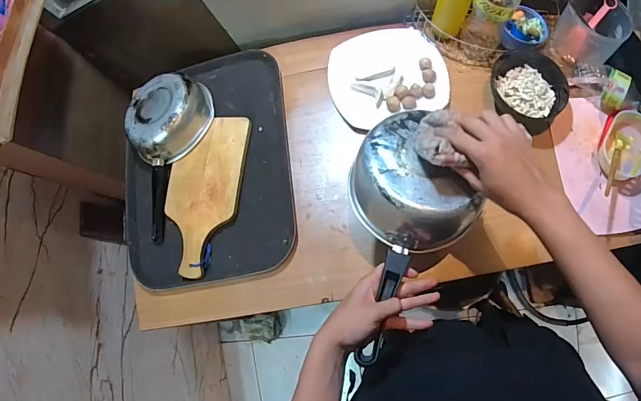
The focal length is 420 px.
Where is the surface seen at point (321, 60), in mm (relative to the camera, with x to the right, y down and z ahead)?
(-6, -279, 794)

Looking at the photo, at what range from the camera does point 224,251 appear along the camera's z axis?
0.74 meters

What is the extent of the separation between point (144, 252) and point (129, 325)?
0.35 meters

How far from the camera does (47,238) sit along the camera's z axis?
0.76m

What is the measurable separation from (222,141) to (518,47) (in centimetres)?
58.8

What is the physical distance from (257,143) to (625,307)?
2.156 ft

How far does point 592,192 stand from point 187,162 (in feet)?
2.54

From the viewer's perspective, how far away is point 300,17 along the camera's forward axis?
0.81 metres

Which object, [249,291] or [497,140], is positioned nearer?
[497,140]

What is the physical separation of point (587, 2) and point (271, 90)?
0.67 metres

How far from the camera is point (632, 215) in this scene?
24.56 inches

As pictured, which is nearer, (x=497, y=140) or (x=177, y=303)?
(x=497, y=140)

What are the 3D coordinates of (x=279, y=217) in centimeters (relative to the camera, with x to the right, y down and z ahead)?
(-7.3, 2.9, 73.2)

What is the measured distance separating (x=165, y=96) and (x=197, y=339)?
89.1 centimetres

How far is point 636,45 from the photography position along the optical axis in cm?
58.1

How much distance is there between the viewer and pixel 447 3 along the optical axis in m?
0.67

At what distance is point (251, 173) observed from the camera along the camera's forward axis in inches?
30.24

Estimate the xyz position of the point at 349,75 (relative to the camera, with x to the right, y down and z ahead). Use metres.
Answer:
(0.050, -0.242, 0.776)

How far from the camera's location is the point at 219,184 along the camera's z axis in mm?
747

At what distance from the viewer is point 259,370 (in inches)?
54.88
